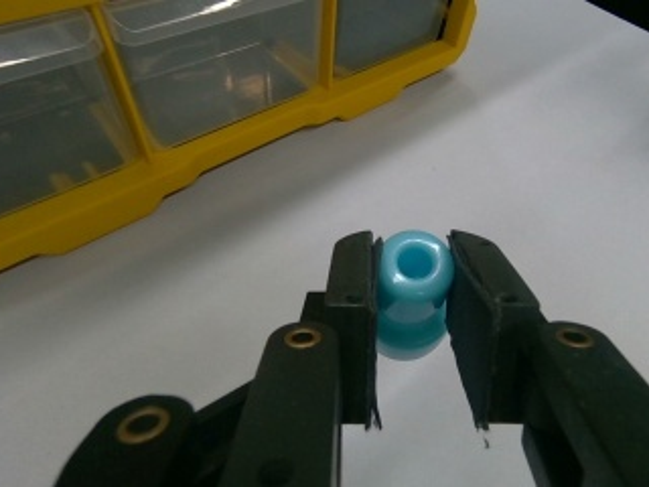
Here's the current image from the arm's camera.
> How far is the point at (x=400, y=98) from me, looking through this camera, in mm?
~331 mm
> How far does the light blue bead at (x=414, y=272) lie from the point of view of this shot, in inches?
~3.9 in
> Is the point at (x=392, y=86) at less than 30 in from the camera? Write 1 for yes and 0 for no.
1
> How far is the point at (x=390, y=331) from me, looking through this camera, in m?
~0.097 m
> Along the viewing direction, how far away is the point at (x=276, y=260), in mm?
~238 mm
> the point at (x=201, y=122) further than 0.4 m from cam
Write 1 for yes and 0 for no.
0
